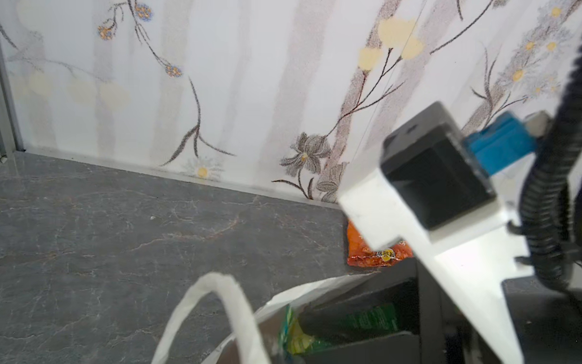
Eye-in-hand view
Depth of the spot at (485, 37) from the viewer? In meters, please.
0.544
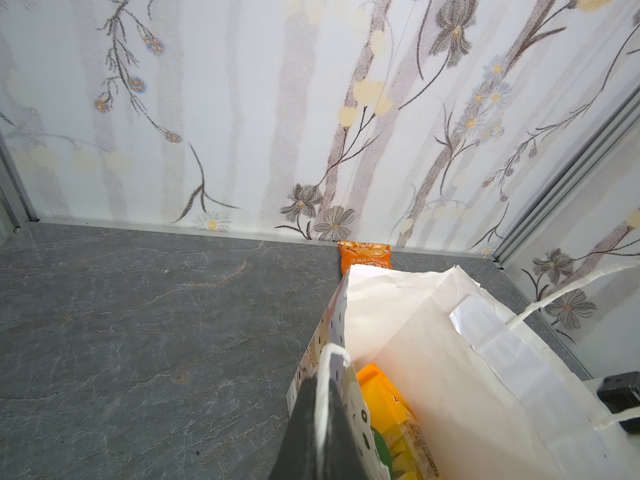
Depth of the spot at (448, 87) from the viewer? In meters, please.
0.520
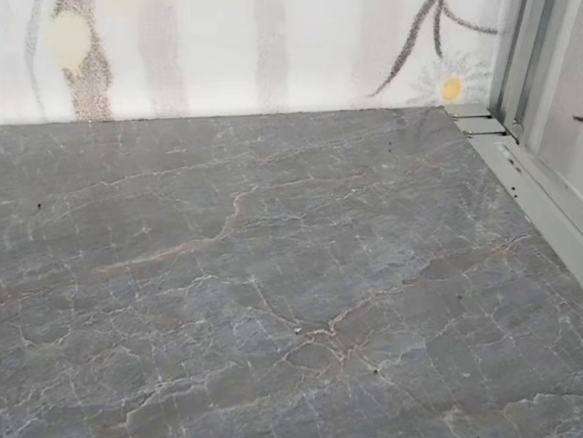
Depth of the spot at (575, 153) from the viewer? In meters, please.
0.475
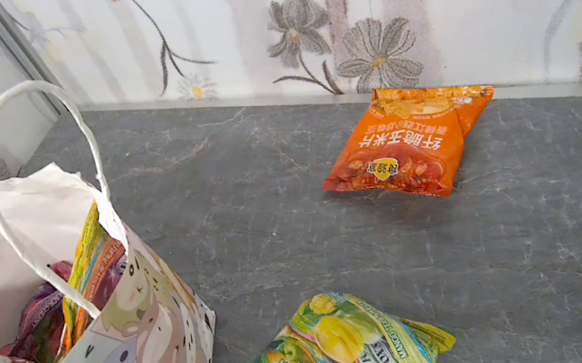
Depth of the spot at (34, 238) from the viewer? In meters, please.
0.366
